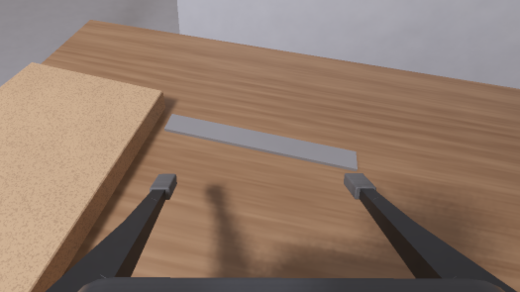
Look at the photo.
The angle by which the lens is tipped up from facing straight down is 40°.
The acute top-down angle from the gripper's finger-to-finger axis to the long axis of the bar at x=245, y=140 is 12°.
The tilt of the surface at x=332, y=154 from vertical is 90°.
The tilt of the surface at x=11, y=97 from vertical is 90°.
